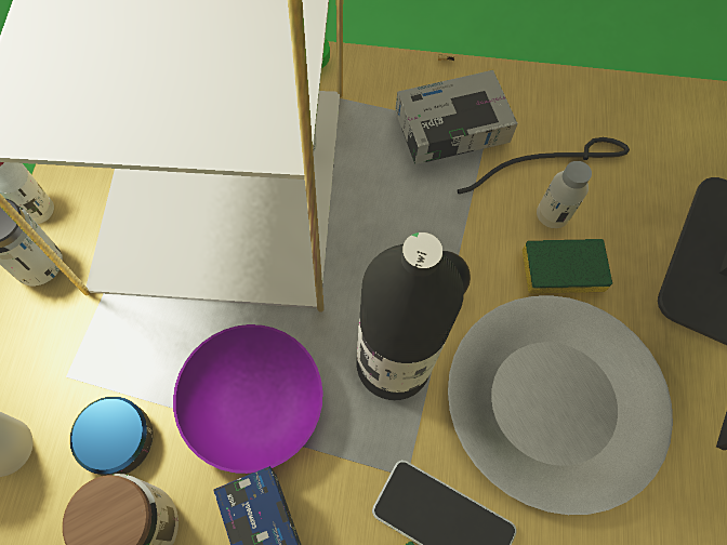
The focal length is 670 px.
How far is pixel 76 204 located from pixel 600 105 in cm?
73.3

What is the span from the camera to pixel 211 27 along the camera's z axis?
0.60m

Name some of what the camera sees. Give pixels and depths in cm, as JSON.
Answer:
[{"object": "bottle", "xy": [20, 188], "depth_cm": 78.3}, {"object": "box", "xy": [454, 117], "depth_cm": 88.4}, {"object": "sponge", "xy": [567, 266], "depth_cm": 82.4}, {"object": "bowl", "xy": [248, 398], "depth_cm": 76.5}]

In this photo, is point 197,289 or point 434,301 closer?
point 434,301

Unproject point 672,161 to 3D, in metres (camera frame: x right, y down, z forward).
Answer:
(0.412, -0.148, 0.918)

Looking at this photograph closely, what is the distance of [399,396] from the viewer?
0.76 metres

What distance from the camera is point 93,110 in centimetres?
55.6

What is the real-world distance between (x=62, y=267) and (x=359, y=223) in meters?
0.36

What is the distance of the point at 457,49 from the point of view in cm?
183.0

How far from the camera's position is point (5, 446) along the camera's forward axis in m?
0.68

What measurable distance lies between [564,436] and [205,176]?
54.9 cm

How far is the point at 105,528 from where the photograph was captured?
602 millimetres

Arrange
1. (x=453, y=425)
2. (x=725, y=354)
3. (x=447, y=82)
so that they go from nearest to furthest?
1. (x=453, y=425)
2. (x=725, y=354)
3. (x=447, y=82)

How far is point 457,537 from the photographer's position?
710 mm

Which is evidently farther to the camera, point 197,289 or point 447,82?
point 447,82

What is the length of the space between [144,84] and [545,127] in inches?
22.64

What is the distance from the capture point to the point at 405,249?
507mm

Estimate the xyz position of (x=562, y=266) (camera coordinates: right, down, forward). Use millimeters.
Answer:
(240, -7, 824)
